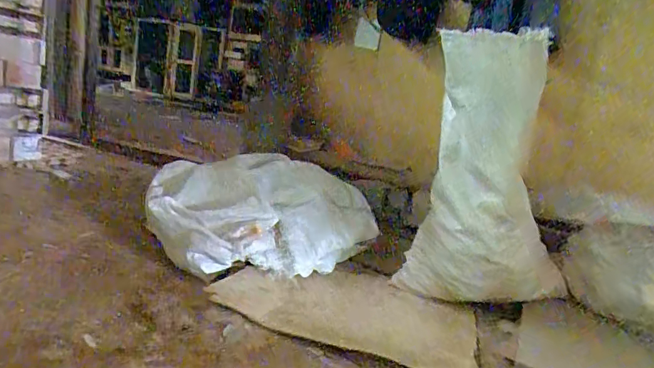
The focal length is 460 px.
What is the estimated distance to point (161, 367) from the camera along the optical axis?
94.7cm

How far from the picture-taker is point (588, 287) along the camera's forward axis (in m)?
1.224

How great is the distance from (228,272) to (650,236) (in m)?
1.126

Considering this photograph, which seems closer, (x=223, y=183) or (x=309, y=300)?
(x=309, y=300)

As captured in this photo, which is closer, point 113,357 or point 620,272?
point 113,357

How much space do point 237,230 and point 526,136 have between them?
2.843ft

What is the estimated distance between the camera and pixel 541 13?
1142mm

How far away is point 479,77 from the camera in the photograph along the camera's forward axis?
1.234 m

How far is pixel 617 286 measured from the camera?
3.913 feet

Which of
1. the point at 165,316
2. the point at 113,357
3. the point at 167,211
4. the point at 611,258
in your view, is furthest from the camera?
the point at 167,211

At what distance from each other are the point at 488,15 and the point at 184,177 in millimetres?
952

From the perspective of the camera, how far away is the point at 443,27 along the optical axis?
3.537ft

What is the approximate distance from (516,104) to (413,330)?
700 millimetres

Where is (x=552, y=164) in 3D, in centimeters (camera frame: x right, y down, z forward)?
(62.8, -5.3, 127.4)

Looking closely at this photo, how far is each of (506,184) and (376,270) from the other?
47.0 cm

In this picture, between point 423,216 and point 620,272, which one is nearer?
point 620,272

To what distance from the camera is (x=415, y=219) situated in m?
1.504

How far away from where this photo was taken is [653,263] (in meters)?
1.165

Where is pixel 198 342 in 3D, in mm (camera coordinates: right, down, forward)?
(-291, 358, 1030)

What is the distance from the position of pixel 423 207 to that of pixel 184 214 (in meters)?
0.762

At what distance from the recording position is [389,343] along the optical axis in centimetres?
129.0

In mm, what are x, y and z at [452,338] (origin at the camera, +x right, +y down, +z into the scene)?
(352, 435, 1280)

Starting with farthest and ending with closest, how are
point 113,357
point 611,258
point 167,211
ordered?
point 167,211 → point 611,258 → point 113,357
